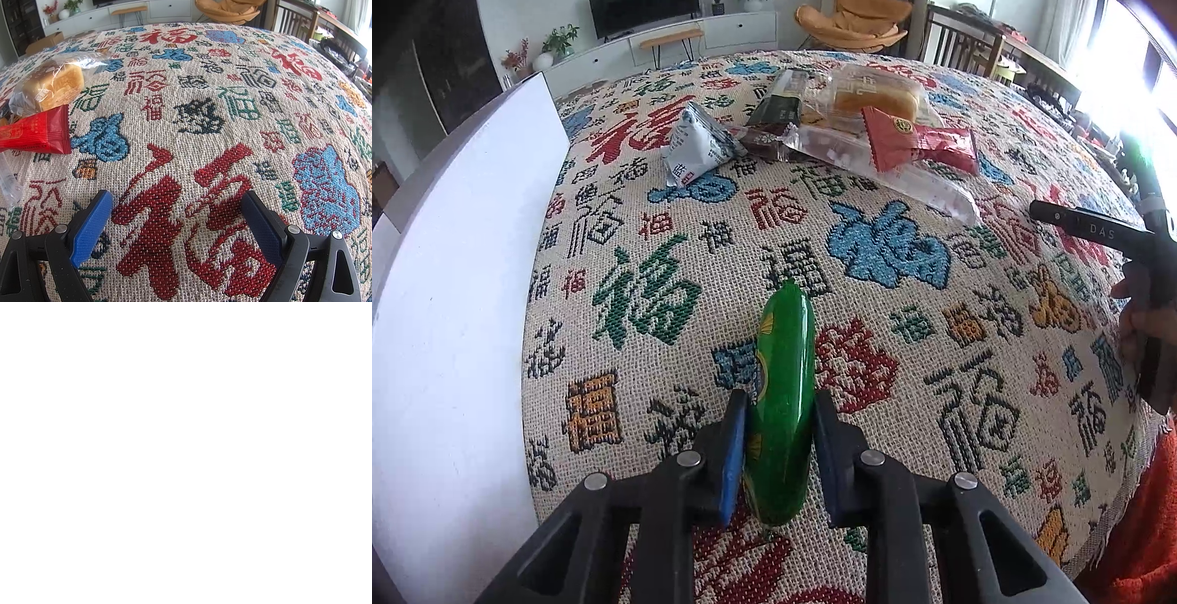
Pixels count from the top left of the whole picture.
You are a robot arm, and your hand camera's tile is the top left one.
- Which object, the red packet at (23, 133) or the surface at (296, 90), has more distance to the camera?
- The surface at (296, 90).
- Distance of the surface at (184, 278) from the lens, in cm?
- 8.3 cm.
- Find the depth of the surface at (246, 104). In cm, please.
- 17.1 cm.
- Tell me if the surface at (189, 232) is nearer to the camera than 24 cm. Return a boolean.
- True
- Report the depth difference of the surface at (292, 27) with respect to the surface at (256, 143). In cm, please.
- 113.5 cm.
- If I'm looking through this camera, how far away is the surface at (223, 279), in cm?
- 8.3 cm.
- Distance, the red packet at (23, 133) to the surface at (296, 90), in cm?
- 32.2 cm.
